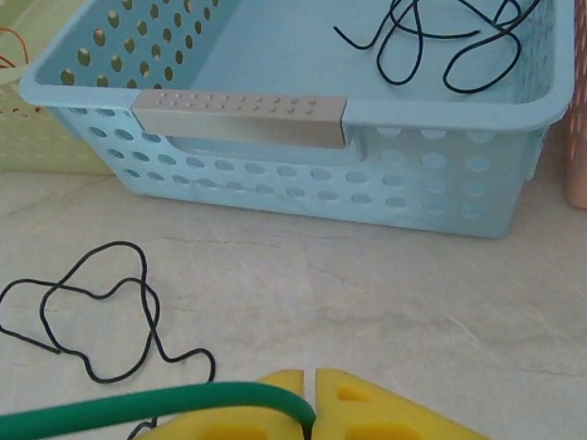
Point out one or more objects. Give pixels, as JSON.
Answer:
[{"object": "green cable", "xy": [55, 421]}]

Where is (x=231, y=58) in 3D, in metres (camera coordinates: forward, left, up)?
(0.320, 0.040, 0.105)

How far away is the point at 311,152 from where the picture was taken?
185mm

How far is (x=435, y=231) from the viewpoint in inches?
8.51

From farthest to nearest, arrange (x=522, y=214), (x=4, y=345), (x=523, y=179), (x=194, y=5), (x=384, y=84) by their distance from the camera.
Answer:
(x=194, y=5), (x=384, y=84), (x=4, y=345), (x=522, y=214), (x=523, y=179)

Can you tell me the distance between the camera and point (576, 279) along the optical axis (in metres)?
0.191

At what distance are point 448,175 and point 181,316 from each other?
130 mm

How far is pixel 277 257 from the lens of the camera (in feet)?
0.751

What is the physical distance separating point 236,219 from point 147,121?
79 millimetres

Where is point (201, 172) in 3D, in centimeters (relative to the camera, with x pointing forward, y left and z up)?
(22.4, 4.2, 2.1)

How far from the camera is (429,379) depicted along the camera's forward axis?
0.183 m

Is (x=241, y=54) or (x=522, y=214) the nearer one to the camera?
(x=522, y=214)

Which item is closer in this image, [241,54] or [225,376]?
[225,376]

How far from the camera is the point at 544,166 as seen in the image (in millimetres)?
223

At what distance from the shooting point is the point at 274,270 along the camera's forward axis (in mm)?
225

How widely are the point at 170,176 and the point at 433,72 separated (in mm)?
153

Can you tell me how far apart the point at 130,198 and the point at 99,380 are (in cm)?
10.1

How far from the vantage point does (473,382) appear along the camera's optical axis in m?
0.179
